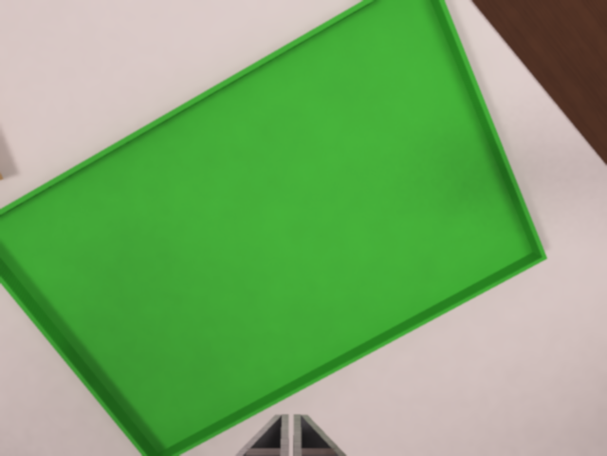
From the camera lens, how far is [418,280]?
0.926 feet

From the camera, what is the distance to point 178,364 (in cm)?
28.2

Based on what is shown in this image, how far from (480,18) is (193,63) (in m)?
0.16

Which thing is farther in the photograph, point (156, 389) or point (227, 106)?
point (156, 389)

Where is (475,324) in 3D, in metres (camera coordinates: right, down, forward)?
(0.115, 0.064, 0.298)

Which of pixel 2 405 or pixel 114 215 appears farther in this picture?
pixel 2 405

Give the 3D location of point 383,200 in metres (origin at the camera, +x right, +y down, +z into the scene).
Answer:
(0.048, -0.016, 0.267)

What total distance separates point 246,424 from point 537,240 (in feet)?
0.73

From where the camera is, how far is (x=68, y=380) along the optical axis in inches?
11.05

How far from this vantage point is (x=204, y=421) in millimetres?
294

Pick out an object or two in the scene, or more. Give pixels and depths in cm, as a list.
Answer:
- tray (273, 227): 26.4 cm

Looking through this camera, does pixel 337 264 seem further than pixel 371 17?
Yes

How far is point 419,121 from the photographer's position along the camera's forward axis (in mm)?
256

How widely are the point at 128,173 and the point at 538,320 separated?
0.913 ft

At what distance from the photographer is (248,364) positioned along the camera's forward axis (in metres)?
0.29

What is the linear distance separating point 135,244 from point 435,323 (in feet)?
0.65

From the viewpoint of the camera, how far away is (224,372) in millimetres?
286

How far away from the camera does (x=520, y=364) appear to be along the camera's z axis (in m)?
0.31
